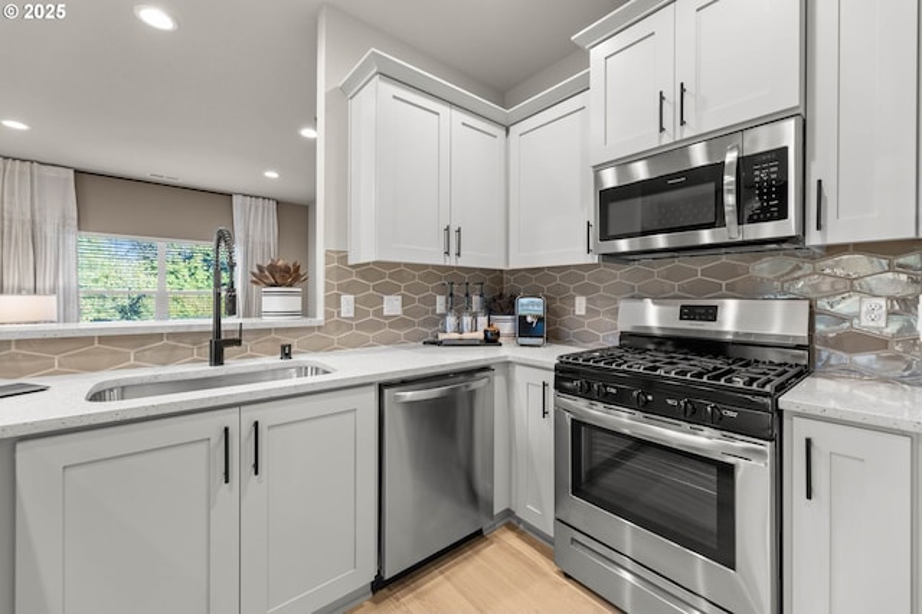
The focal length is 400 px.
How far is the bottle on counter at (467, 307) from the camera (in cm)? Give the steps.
Edges: (469, 281), (466, 332)
Real span ~ 32.4 cm
Apparent span = sqrt((469 - 466)**2 + (332 - 281)**2) = 51 px
Distance = focal length * real span / apparent span = 400 * 32.4 / 51 = 254.1 cm
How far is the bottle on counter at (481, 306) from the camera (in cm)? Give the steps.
Edges: (476, 282), (482, 331)
Real span ~ 33.2 cm
Apparent span = sqrt((482 - 476)**2 + (331 - 282)**2) = 49 px
Distance = focal length * real span / apparent span = 400 * 33.2 / 49 = 271.0 cm
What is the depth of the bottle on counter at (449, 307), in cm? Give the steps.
Edges: (451, 281), (450, 334)
Real span ~ 34.3 cm
Apparent span = sqrt((451 - 450)**2 + (334 - 281)**2) = 53 px
Distance = focal length * real span / apparent span = 400 * 34.3 / 53 = 258.9 cm
